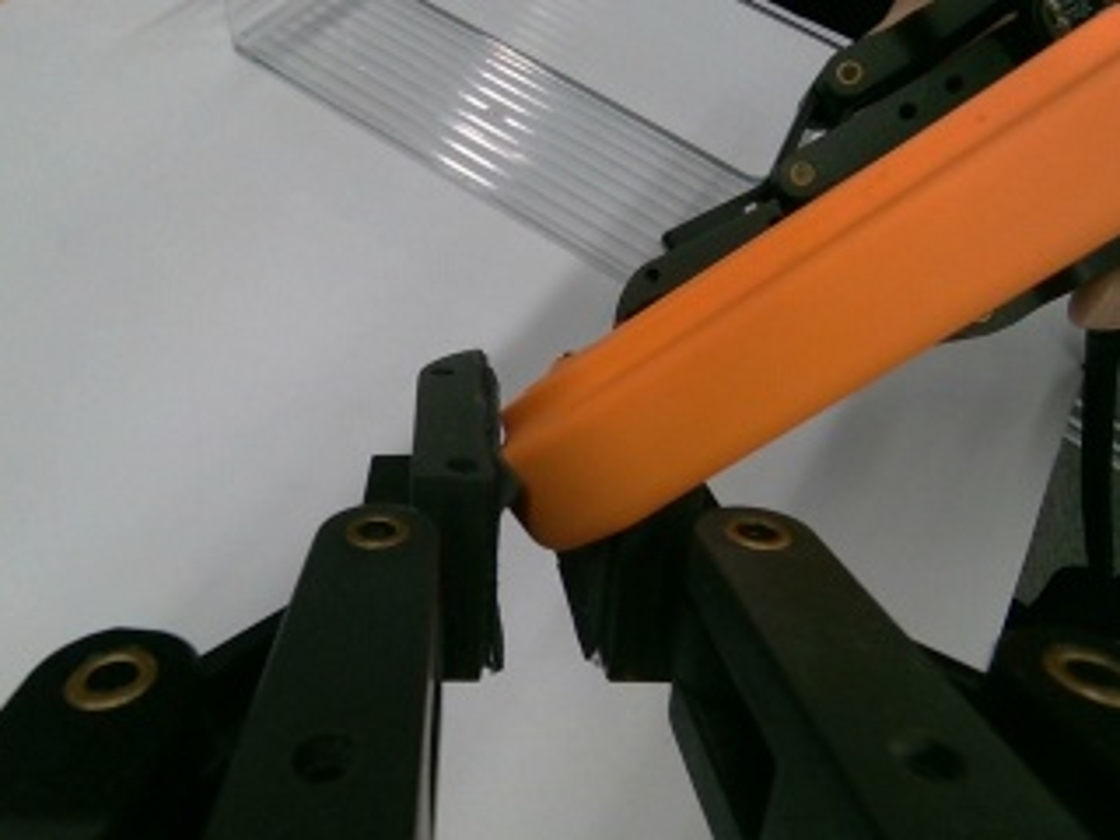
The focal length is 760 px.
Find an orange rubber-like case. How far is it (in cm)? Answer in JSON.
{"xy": [1072, 148], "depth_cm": 7.0}
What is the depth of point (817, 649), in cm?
6.0
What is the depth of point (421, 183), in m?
0.335
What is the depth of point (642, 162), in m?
0.354
